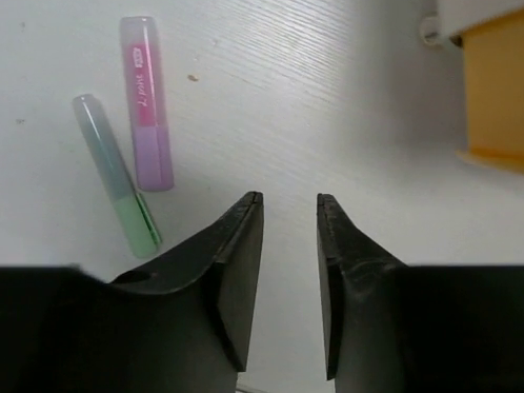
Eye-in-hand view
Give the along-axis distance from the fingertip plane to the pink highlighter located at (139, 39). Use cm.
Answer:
15.0
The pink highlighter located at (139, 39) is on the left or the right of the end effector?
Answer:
left
